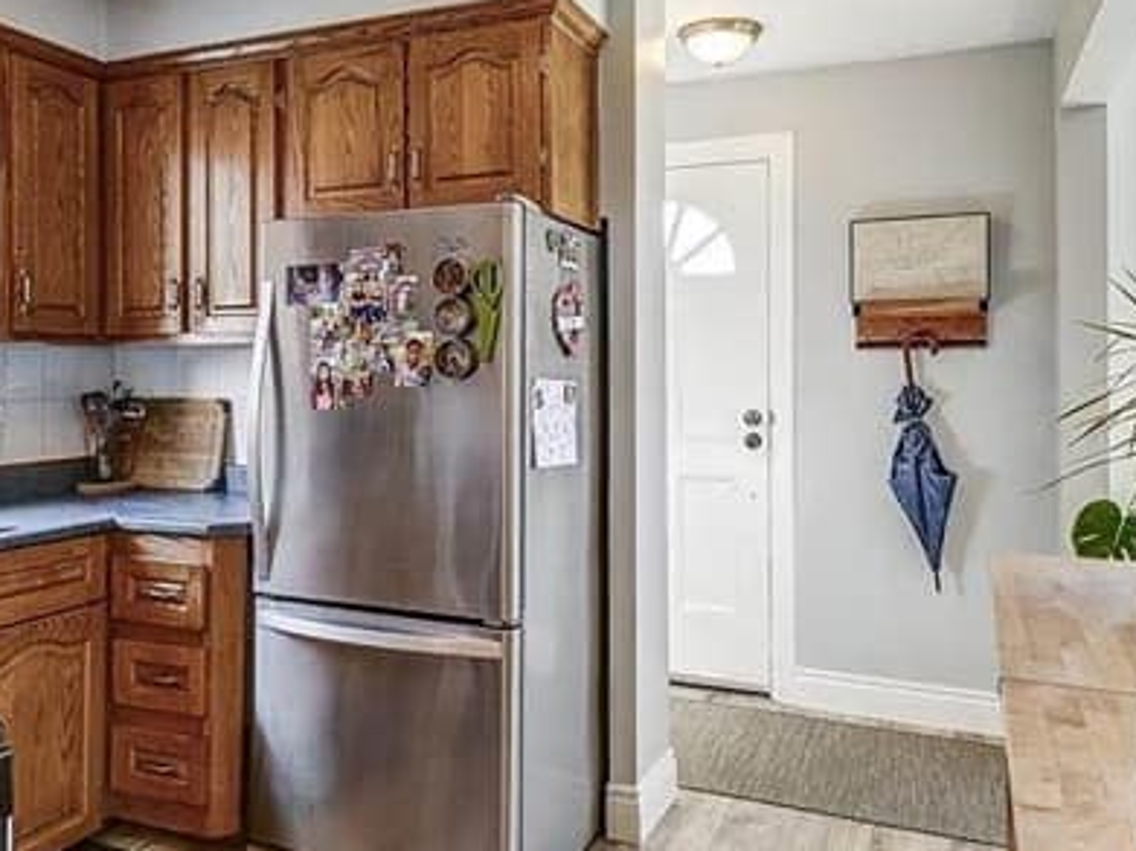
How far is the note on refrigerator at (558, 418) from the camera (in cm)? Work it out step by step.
Opposite edges: (554, 378), (556, 469)
Physical span ≈ 22.5 cm
Apparent span = √((556 - 554)² + (469 - 378)²) = 91 px
Focal length ≈ 1060 px
Depth = focal length · physical span / apparent span = 1060 · 22.5 / 91 = 262.1 cm
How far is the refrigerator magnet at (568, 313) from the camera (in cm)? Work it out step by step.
Opposite edges: (570, 278), (570, 357)
Physical span ≈ 20.2 cm
Apparent span = 357 - 278 = 79 px
Depth = focal length · physical span / apparent span = 1060 · 20.2 / 79 = 271.0 cm
